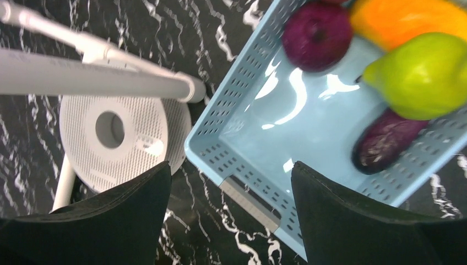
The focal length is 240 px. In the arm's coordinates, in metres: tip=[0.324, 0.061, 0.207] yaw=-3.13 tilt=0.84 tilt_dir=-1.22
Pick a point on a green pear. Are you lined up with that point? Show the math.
Green pear: pixel (421, 74)
Spot straight below the gripper: (279, 136)
Offset right in the picture ≈ 0.129 m
Offset up in the picture ≈ 0.063 m
Picture right, in the arm's axes = (cos(yaw), sin(yaw)) = (cos(-3.13), sin(-3.13)) = (-1.000, -0.012)
Picture up, in the arm's axes = (-sin(yaw), cos(yaw)) = (0.012, -1.000)
Move = offset right × picture right + offset up × picture up = 0.129 × (-1.000, -0.012) + 0.063 × (0.012, -1.000) = (-0.128, -0.065) m
Target = tip + move = (0.324, 0.061) + (-0.128, -0.065) = (0.196, -0.004) m
Length of the move = √((-0.128)² + (-0.065)²) = 0.144 m
Lined up (within 0.02 m)? 0.144 ≥ 0.02, so no
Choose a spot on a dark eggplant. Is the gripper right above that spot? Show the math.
Dark eggplant: pixel (385, 141)
Spot straight below the gripper: (279, 136)
Offset right in the picture ≈ 0.118 m
Offset up in the picture ≈ 0.001 m
Picture right, in the arm's axes = (cos(yaw), sin(yaw)) = (cos(-3.13), sin(-3.13)) = (-1.000, -0.012)
Picture up, in the arm's axes = (-sin(yaw), cos(yaw)) = (0.012, -1.000)
Move = offset right × picture right + offset up × picture up = 0.118 × (-1.000, -0.012) + 0.001 × (0.012, -1.000) = (-0.118, -0.002) m
Target = tip + move = (0.324, 0.061) + (-0.118, -0.002) = (0.206, 0.059) m
Length of the move = √((-0.118)² + (-0.002)²) = 0.118 m
Lined up (within 0.02 m)? 0.118 ≥ 0.02, so no
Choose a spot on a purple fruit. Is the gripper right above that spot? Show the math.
Purple fruit: pixel (318, 33)
Spot straight below the gripper: (279, 136)
Offset right in the picture ≈ 0.047 m
Offset up in the picture ≈ 0.112 m
Picture right, in the arm's axes = (cos(yaw), sin(yaw)) = (cos(-3.13), sin(-3.13)) = (-1.000, -0.012)
Picture up, in the arm's axes = (-sin(yaw), cos(yaw)) = (0.012, -1.000)
Move = offset right × picture right + offset up × picture up = 0.047 × (-1.000, -0.012) + 0.112 × (0.012, -1.000) = (-0.046, -0.113) m
Target = tip + move = (0.324, 0.061) + (-0.046, -0.113) = (0.278, -0.052) m
Length of the move = √((-0.046)² + (-0.113)²) = 0.122 m
Lined up (within 0.02 m)? 0.122 ≥ 0.02, so no
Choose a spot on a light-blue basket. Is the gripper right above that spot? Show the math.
Light-blue basket: pixel (242, 149)
Spot straight below the gripper: (279, 136)
Offset right in the picture ≈ -0.054 m
Offset up in the picture ≈ -0.021 m
Picture right, in the arm's axes = (cos(yaw), sin(yaw)) = (cos(-3.13), sin(-3.13)) = (-1.000, -0.012)
Picture up, in the arm's axes = (-sin(yaw), cos(yaw)) = (0.012, -1.000)
Move = offset right × picture right + offset up × picture up = -0.054 × (-1.000, -0.012) + (-0.021) × (0.012, -1.000) = (0.054, 0.022) m
Target = tip + move = (0.324, 0.061) + (0.054, 0.022) = (0.378, 0.083) m
Length of the move = √(0.054² + 0.022²) = 0.058 m
Lined up (within 0.02 m)? 0.058 ≥ 0.02, so no
